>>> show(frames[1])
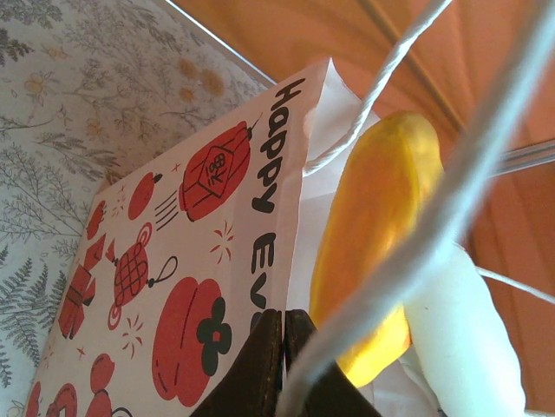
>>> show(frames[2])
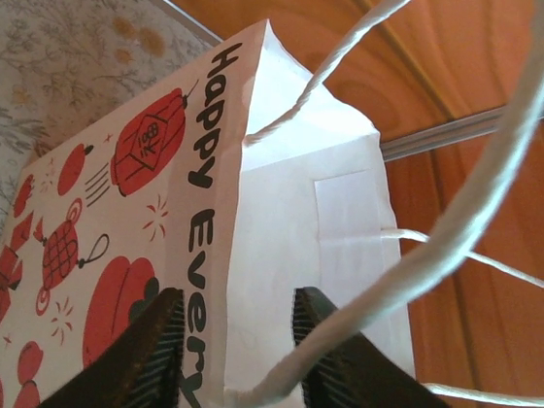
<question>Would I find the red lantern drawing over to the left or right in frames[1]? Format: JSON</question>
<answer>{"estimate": "left"}</answer>
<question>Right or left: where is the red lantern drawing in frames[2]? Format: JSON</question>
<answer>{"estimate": "left"}</answer>
